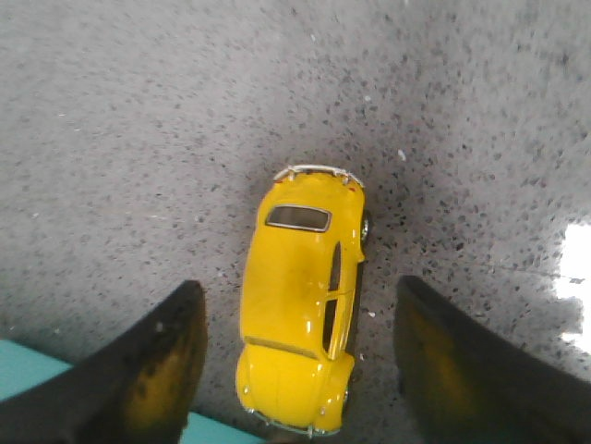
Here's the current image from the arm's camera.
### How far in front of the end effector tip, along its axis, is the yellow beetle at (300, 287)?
5.0 centimeters.

